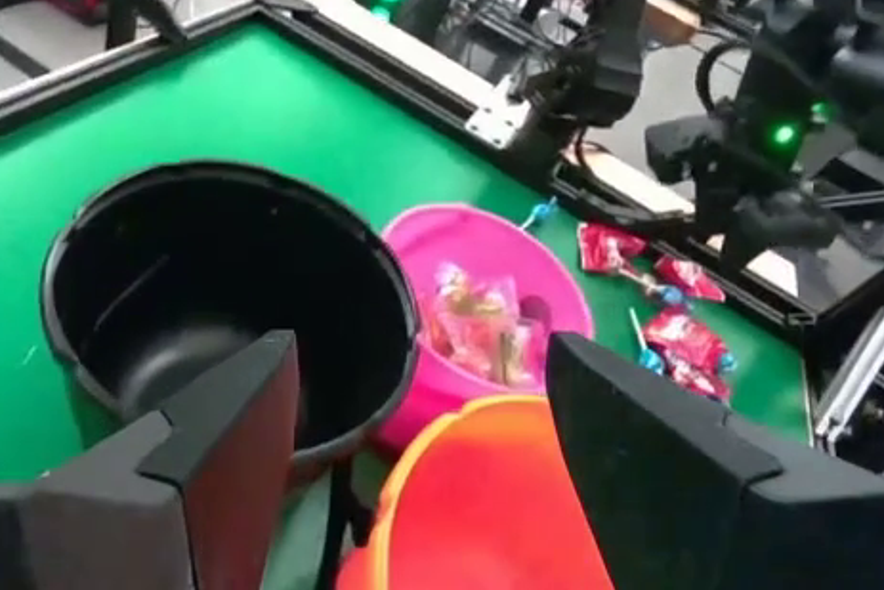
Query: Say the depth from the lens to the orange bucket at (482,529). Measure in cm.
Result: 35.1cm
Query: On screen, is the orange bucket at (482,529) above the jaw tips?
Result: No
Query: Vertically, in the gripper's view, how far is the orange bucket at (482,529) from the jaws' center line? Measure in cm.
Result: 21.1cm down
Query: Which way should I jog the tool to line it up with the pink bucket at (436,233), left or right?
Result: Right
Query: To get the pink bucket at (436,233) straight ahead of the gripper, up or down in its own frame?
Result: Down
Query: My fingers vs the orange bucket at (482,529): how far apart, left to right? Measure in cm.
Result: 5.0cm right
